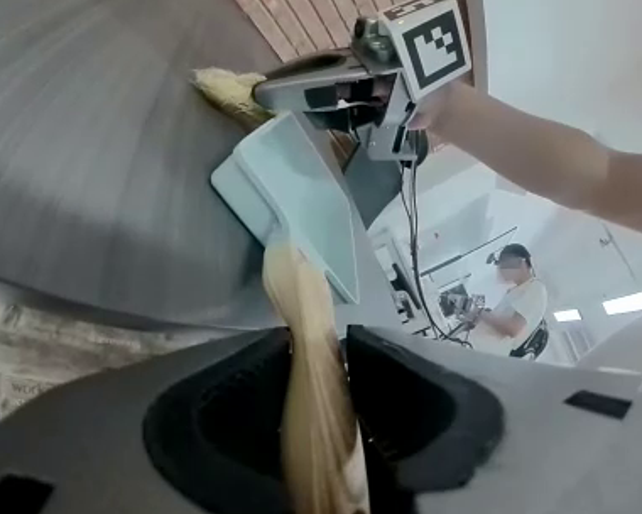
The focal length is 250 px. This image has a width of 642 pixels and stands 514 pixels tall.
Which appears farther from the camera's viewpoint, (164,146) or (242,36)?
(242,36)

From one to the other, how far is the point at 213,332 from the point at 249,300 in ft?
0.125

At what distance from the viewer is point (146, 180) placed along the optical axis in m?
0.112

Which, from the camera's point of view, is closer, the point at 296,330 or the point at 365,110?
the point at 296,330

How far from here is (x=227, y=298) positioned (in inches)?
5.58

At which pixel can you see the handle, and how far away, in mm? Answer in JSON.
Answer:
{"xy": [315, 403], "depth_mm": 91}

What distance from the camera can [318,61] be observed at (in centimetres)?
20.6

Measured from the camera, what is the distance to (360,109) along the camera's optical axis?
0.230 metres

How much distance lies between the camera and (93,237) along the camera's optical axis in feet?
0.261

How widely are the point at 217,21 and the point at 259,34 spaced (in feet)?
1.112

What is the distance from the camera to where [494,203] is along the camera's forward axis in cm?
152.9

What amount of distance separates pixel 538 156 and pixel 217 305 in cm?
33.0

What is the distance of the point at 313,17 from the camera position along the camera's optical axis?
54.0 centimetres

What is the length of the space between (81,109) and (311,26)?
0.785m

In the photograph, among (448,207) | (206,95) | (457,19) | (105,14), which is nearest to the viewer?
(105,14)

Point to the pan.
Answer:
(296, 193)

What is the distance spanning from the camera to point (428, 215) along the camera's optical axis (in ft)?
4.907

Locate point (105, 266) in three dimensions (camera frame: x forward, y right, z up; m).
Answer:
(0.082, -0.082, -0.007)

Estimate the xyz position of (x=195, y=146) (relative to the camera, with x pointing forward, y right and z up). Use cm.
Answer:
(16.0, -9.2, 7.7)
